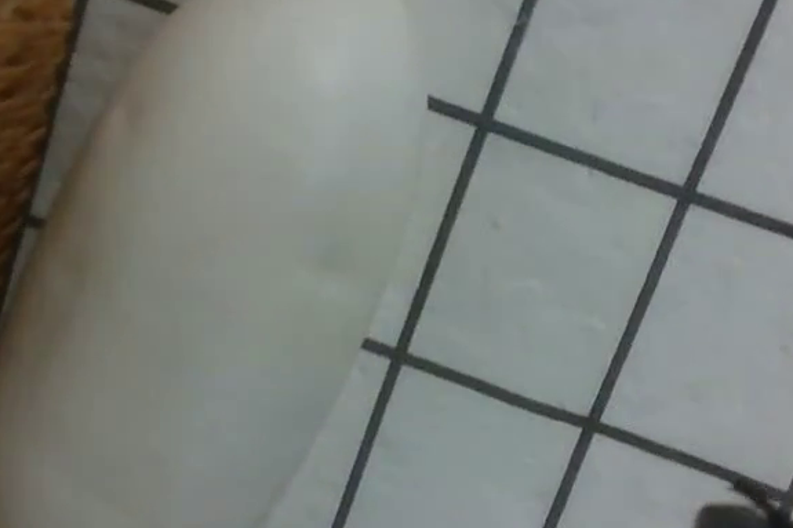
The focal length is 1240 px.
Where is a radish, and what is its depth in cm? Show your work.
Pixel: (207, 295)
Edge pixels: (52, 212), (357, 353)
Size in the image = √((357 − 52)² + (353 − 212)²) = 336 px
Physical size ≈ 5.7 cm
Distance = focal length × physical size / size in the image = 1240 × 5.7 / 336 = 21.0 cm
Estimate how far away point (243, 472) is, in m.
0.21
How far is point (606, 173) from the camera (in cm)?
21.8
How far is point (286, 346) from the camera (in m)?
0.20
